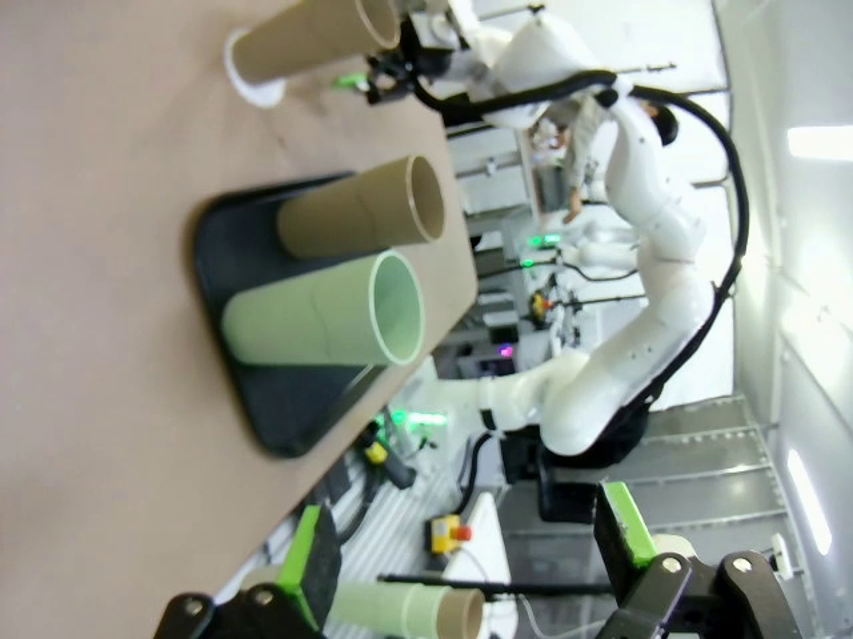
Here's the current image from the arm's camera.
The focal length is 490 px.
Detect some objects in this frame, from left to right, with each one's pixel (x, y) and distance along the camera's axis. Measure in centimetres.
- black tray: [237, 246], 42.6 cm
- brown cardboard tube: [307, 35], 37.9 cm
- light green cup: [368, 310], 32.5 cm
- brown cardboard tube: [400, 201], 40.6 cm

